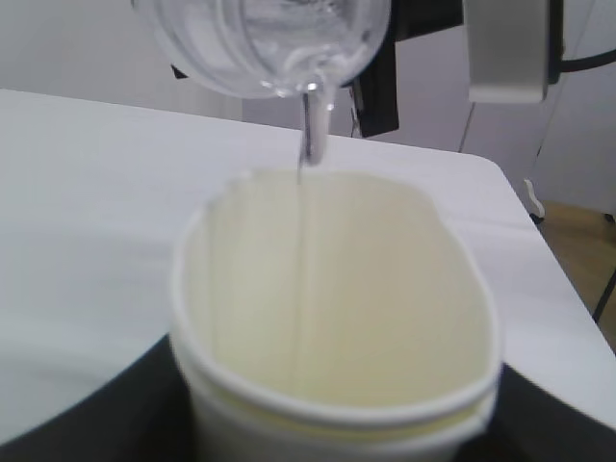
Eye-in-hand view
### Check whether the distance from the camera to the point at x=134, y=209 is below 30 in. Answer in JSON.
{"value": true}

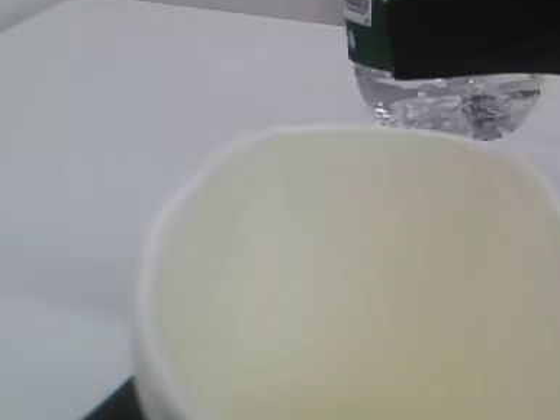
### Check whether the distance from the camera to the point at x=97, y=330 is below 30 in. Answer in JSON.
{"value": true}

